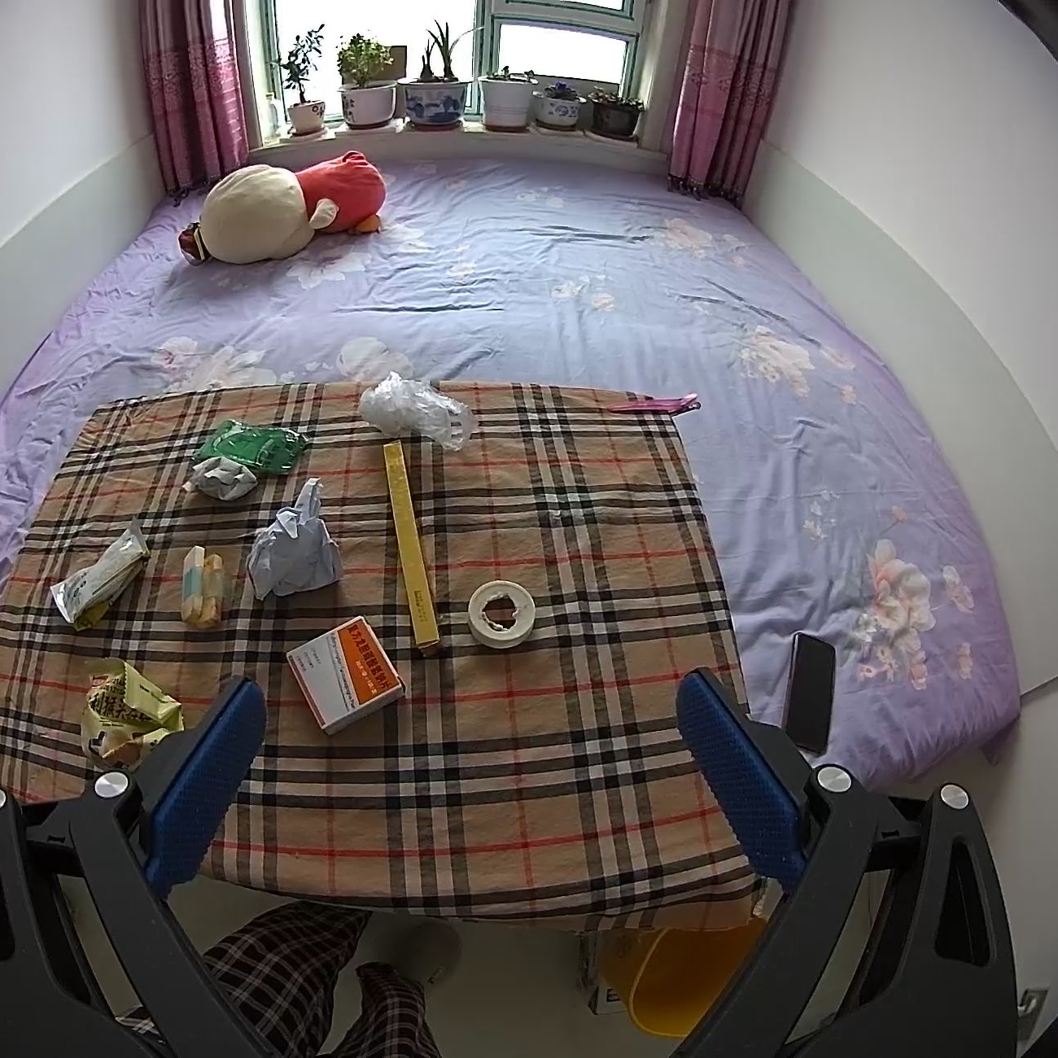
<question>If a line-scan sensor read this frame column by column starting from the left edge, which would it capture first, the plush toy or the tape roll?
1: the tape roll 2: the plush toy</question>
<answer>2</answer>
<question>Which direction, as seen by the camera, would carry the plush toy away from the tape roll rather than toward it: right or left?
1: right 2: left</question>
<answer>2</answer>
